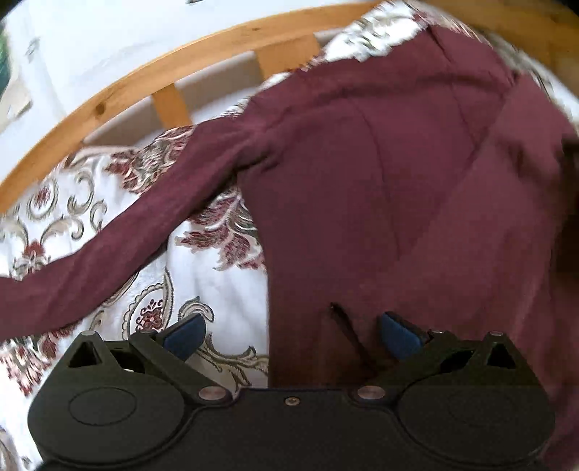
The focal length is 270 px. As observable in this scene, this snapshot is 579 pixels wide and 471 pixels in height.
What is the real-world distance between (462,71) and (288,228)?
0.965ft

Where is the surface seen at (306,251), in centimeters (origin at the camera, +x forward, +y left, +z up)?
(20.5, -1.0, -0.1)

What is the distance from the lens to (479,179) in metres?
0.20

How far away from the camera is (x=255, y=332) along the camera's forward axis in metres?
0.19

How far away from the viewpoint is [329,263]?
192mm

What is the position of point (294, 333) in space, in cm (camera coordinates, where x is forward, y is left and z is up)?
(17.4, -0.1, -5.5)

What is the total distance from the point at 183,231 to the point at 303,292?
130 millimetres

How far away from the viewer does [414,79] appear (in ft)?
0.82

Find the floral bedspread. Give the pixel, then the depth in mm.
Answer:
(203, 283), 212 mm

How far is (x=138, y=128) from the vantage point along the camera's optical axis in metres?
0.38

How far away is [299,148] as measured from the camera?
249 millimetres

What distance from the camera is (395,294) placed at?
16.2cm

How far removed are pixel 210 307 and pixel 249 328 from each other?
36 mm

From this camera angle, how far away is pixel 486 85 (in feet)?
0.72

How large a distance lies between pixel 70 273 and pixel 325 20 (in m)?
0.56

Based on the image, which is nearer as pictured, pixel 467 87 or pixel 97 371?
pixel 97 371

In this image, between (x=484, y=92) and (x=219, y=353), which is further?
(x=484, y=92)

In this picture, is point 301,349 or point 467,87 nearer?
point 301,349
